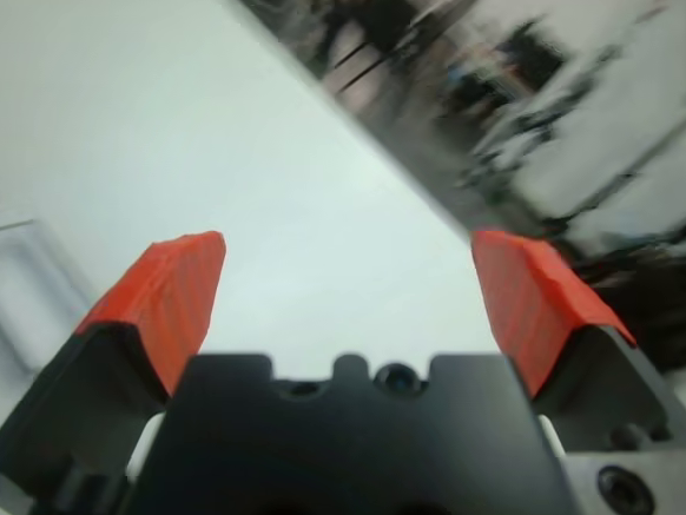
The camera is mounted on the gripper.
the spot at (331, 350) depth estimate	32.2 cm
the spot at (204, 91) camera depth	48.7 cm
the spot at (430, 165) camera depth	298.2 cm
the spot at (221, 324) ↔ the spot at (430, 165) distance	294.4 cm
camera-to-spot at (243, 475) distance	4.3 cm
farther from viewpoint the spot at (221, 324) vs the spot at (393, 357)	the spot at (393, 357)
